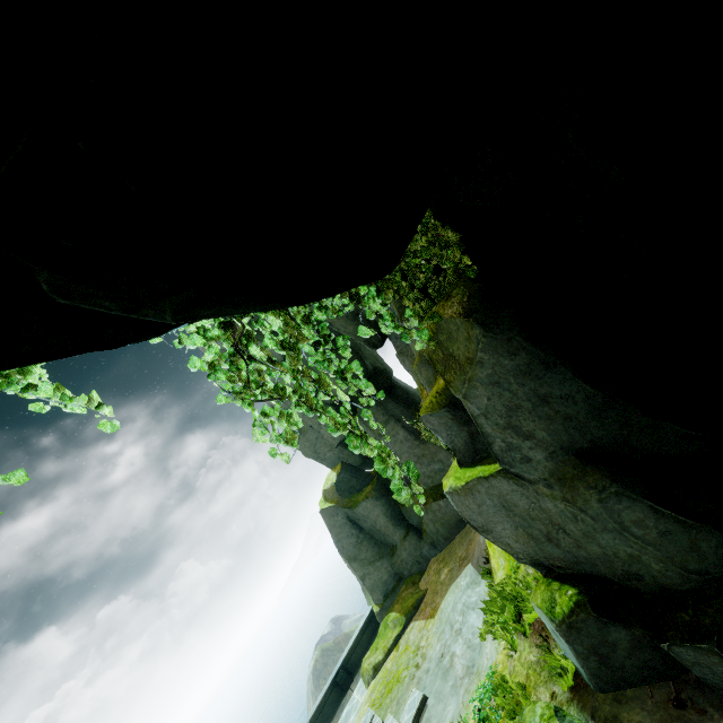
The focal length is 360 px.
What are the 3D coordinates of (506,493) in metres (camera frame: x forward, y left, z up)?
(5.02, -2.01, -1.83)

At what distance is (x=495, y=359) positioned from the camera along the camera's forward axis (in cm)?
432

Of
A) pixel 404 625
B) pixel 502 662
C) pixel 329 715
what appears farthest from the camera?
pixel 329 715

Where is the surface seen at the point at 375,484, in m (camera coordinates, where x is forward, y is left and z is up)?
(18.75, -0.73, -6.36)

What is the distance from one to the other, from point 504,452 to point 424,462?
39.7 ft

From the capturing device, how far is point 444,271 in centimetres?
559

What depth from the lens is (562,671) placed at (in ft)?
15.5

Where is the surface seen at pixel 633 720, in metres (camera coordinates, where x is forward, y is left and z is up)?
(4.01, -3.01, -3.98)

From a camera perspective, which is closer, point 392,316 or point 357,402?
point 392,316

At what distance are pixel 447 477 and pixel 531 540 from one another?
155cm

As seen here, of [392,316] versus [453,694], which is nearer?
[392,316]

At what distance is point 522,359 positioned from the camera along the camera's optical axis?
165 inches

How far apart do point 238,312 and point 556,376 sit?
142 inches

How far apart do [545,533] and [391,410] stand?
1236 centimetres

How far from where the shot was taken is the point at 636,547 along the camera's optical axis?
4039 millimetres

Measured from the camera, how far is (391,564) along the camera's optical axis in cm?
1739

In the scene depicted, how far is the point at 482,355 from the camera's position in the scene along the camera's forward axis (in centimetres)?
439

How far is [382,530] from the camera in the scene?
57.7ft

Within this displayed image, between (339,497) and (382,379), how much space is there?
268 inches

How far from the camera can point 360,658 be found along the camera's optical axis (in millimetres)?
17516

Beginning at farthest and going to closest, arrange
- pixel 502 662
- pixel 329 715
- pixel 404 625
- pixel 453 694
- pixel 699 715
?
pixel 329 715 → pixel 404 625 → pixel 453 694 → pixel 502 662 → pixel 699 715

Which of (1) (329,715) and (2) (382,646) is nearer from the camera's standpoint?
(2) (382,646)

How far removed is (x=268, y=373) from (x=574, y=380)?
3.42 m
